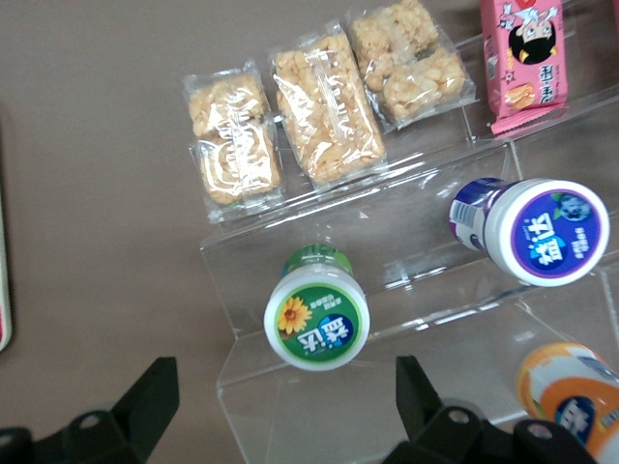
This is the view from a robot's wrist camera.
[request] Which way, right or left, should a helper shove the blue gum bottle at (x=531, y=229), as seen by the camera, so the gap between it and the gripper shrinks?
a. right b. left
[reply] b. left
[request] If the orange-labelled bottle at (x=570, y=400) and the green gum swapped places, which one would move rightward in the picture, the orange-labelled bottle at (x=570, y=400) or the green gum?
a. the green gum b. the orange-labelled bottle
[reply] a. the green gum
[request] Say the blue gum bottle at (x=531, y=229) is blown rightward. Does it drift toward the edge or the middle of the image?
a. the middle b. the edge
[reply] b. the edge
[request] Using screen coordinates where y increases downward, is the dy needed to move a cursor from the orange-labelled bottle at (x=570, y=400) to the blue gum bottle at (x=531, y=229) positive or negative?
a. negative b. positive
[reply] a. negative
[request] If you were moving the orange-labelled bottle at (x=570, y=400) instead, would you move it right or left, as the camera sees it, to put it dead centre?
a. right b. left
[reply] b. left
